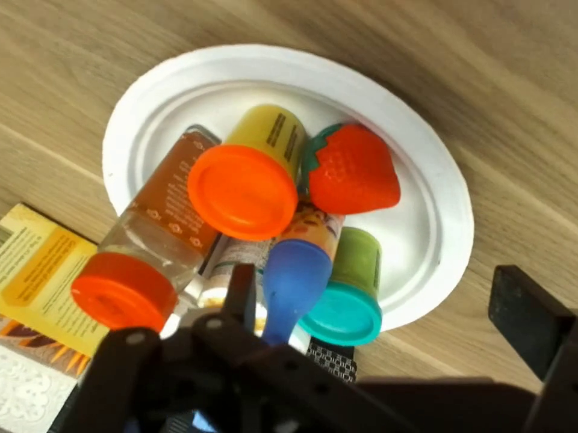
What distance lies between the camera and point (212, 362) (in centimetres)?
10.7

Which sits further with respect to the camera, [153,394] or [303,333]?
[303,333]

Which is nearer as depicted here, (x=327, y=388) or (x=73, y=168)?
(x=327, y=388)

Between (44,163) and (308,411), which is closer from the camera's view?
(308,411)

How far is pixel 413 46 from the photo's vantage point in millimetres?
191

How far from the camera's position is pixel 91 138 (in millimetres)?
281

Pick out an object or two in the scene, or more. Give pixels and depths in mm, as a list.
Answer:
- tray (450,180): 209 mm
- red strawberry (355,171): 203 mm

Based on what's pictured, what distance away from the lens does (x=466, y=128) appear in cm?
21.0

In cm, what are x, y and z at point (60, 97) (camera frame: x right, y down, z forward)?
(-13.6, -7.1, 26.4)

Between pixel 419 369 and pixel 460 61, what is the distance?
0.868ft

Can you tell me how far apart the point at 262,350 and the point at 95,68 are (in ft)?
0.685

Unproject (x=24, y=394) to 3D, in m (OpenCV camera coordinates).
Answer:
(-0.219, 0.148, 0.366)

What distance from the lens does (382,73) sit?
0.665ft

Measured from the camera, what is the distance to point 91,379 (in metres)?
0.093

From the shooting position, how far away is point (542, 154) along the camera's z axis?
0.687 ft

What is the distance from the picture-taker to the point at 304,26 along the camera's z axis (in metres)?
0.198

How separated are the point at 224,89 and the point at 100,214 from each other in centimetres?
16.9

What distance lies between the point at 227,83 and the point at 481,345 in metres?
0.257
